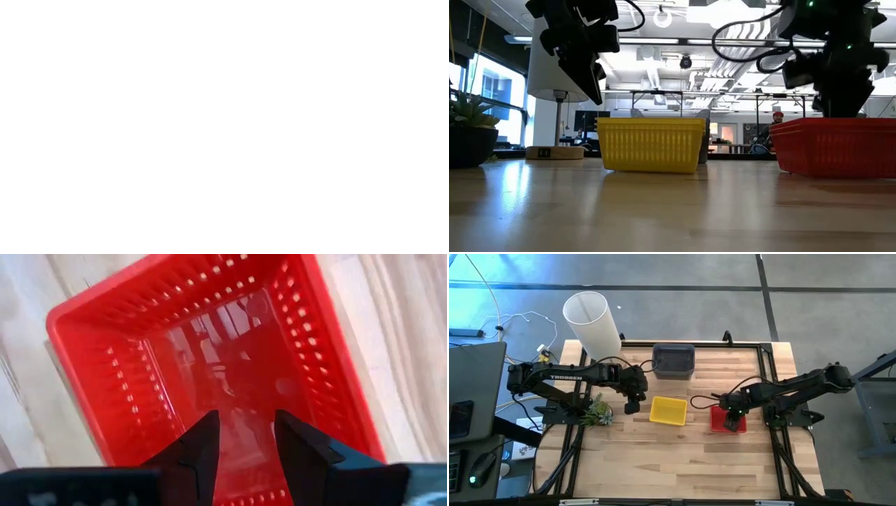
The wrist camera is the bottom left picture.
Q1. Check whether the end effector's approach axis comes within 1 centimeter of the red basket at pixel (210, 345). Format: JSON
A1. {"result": false}

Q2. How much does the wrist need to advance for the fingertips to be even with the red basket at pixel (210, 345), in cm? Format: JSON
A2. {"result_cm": 6.2}

